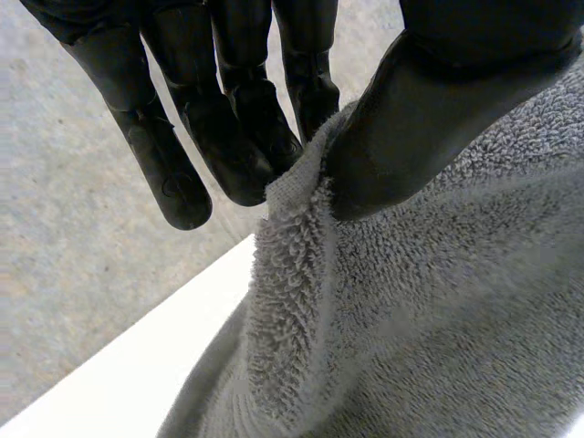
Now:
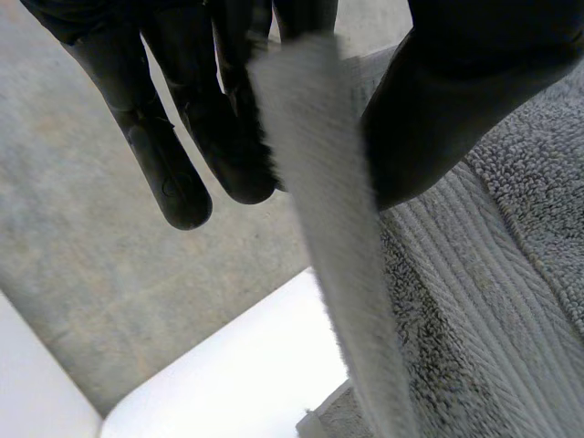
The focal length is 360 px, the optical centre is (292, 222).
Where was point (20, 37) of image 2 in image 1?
out of view
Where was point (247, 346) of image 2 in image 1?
[81, 404]
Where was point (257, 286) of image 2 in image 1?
[110, 323]
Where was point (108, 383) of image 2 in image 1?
out of view
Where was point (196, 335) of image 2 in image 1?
[30, 392]
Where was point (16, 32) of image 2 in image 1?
out of view
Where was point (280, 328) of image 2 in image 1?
[122, 377]
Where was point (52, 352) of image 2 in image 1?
out of view
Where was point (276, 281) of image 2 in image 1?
[134, 315]
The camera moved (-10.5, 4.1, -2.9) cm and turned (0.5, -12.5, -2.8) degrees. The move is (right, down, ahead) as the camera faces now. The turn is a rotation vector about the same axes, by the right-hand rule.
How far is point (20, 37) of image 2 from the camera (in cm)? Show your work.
Same point in image 1: out of view, so can't triangulate
Estimated depth ~ 50.6 cm
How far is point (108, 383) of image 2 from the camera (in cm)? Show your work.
Same point in image 1: out of view, so can't triangulate
Estimated depth ~ 55.6 cm
